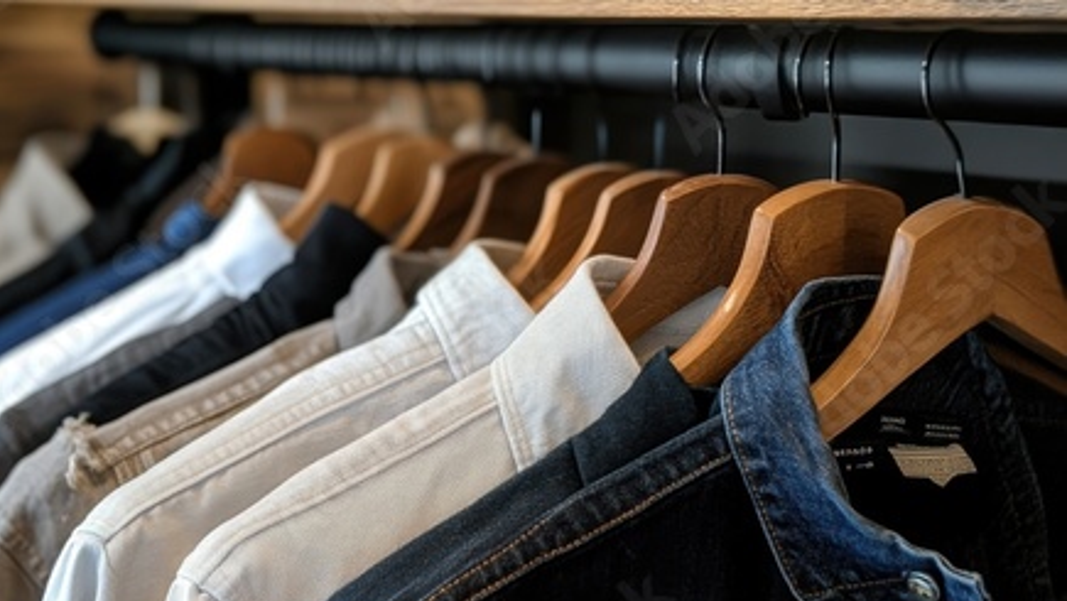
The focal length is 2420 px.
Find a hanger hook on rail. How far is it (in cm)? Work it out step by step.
Pixel: (943, 121)
Endpoints: (928, 45), (965, 197)
Size in the image = sqrt((965 - 928)**2 + (197 - 45)**2) = 156 px
True size ~ 8.5 cm
Distance from the camera = focal length * true size / size in the image = 2420 * 8.5 / 156 = 131.9 cm
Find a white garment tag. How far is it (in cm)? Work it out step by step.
Pixel: (933, 462)
Endpoints: (894, 457), (977, 469)
Size in the image = sqrt((977 - 894)**2 + (469 - 457)**2) = 84 px
True size ~ 4.7 cm
Distance from the camera = focal length * true size / size in the image = 2420 * 4.7 / 84 = 135.4 cm
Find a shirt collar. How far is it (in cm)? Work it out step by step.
Pixel: (565, 361)
Endpoints: (516, 459), (621, 258)
Size in the image = sqrt((621 - 516)**2 + (459 - 258)**2) = 227 px
True size ~ 12.5 cm
Distance from the camera = focal length * true size / size in the image = 2420 * 12.5 / 227 = 133.3 cm
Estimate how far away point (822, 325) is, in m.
1.310
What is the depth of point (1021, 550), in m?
1.328
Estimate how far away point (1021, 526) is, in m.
1.326
